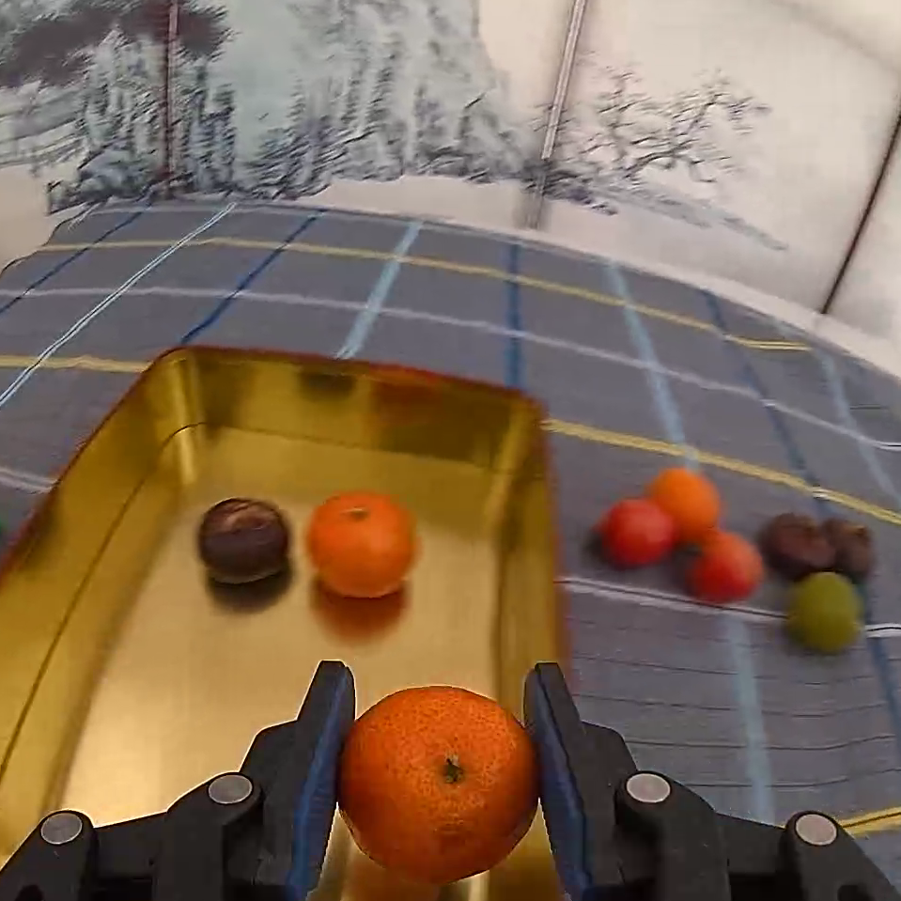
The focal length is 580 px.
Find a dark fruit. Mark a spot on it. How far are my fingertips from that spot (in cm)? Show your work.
Where the fingertips would meet: pixel (439, 683), depth ≈ 13.1 cm
Dark fruit: pixel (245, 537), depth ≈ 20.7 cm
Ahead = object depth - fingertip depth = 20.7 - 13.1 = 7.6 cm
Right of the fingertips ≈ -7.2 cm
Down from the fingertips ≈ -3.3 cm
Total distance = √(ahead² + right² + down²) = √(7.6² + (-7.2)² + (-3.3)²) = 11.0 cm
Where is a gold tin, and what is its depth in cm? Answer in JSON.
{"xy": [88, 691], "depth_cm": 17.5}
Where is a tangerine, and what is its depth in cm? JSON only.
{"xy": [439, 779], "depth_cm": 8.6}
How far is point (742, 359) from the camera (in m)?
0.443
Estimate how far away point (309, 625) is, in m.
0.212
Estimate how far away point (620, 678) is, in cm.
21.4
